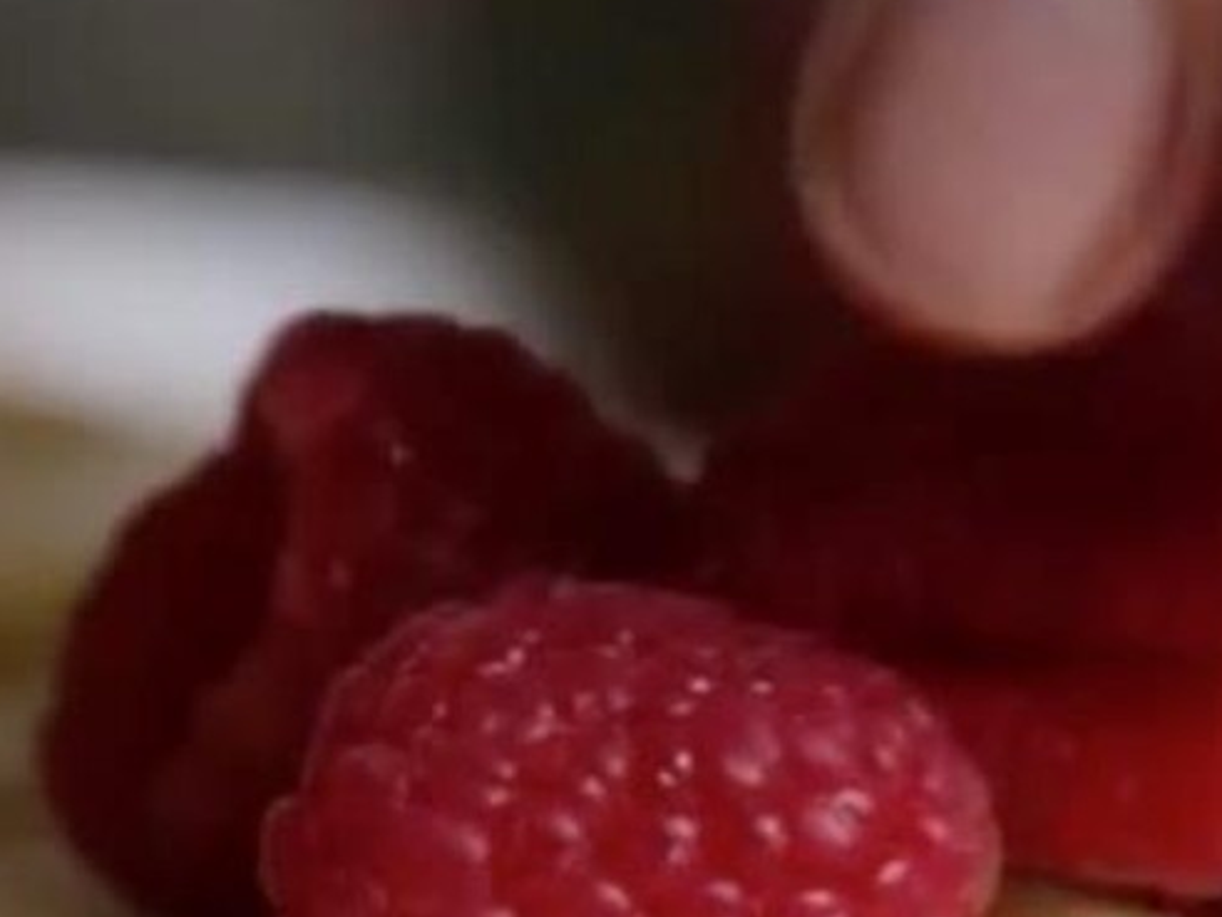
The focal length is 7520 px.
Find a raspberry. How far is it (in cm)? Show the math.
Location: (622, 846)
Edge pixels: (264, 861), (992, 841)
Size in the image = √((992 - 264)² + (861 - 841)²) = 728 px
Real size ≈ 2.2 cm
Distance = focal length · real size / size in the image = 7520 · 2.2 / 728 = 22.7 cm
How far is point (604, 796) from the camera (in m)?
0.230
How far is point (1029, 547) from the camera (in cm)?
24.2
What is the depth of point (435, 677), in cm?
23.2
